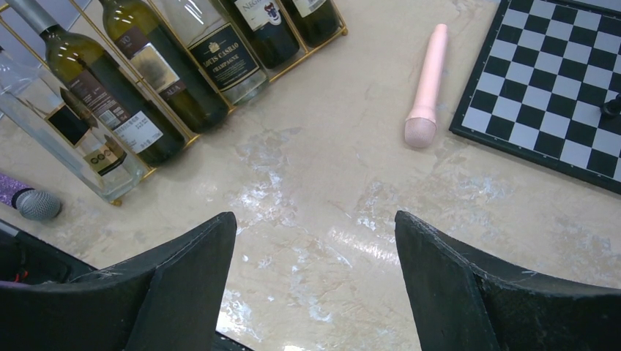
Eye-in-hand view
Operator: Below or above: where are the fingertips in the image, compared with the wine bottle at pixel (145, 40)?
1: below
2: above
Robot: 1
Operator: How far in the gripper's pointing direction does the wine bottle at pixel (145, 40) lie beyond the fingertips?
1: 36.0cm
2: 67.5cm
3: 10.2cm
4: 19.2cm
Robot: 1
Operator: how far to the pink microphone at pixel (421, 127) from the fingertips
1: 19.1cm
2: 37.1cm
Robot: 2
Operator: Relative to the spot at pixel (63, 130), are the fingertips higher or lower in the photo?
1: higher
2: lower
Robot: 2
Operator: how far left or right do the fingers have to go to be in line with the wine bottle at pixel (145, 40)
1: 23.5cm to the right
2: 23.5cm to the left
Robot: 2
